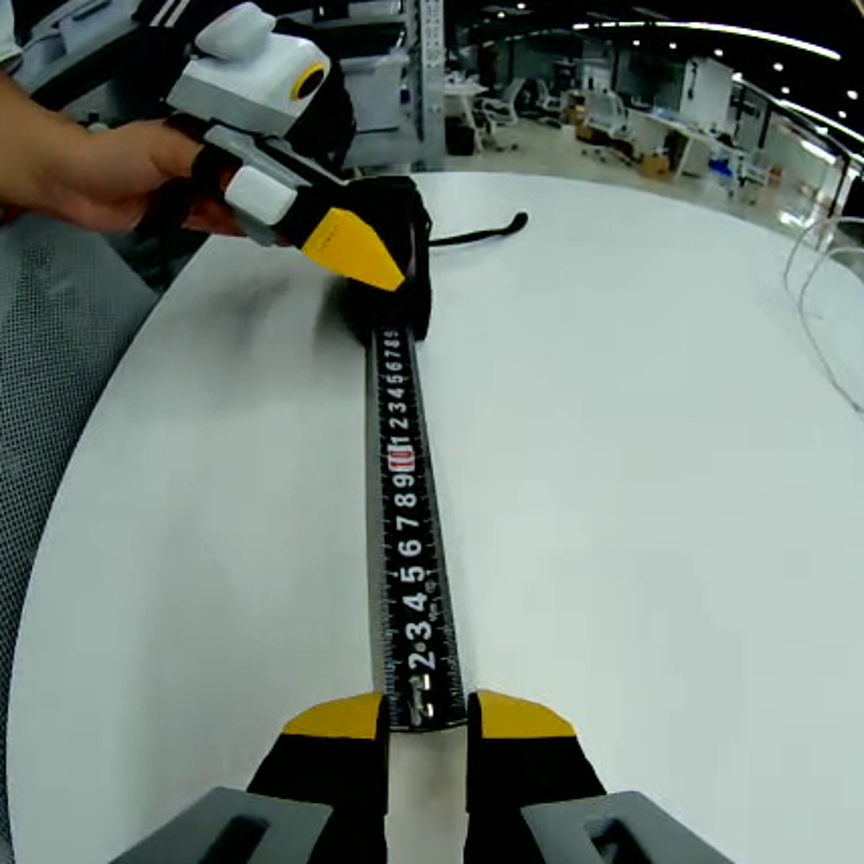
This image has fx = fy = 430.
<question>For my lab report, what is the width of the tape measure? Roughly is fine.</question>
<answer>1 inch</answer>
